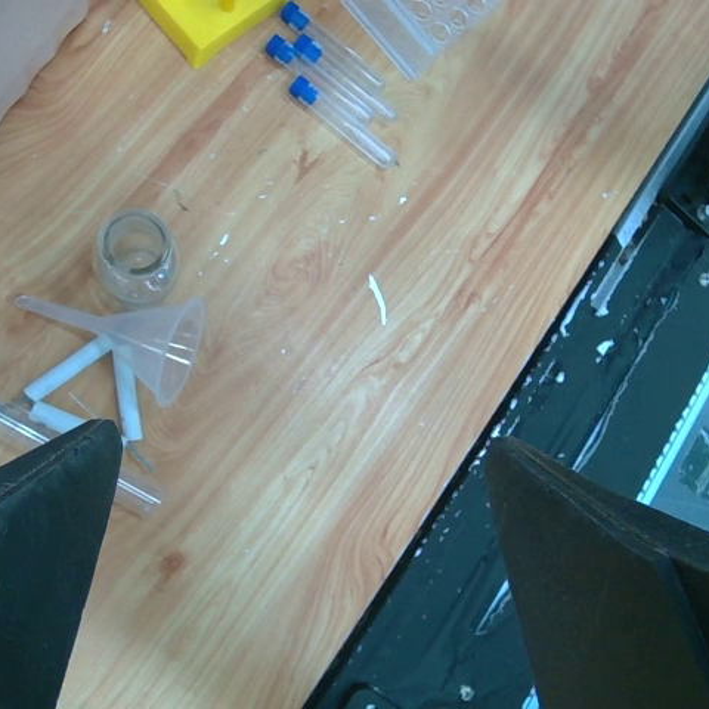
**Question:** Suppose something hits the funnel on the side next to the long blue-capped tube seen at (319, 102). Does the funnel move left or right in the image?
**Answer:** Left.

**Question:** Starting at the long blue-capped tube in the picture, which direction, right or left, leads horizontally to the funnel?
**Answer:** Left.

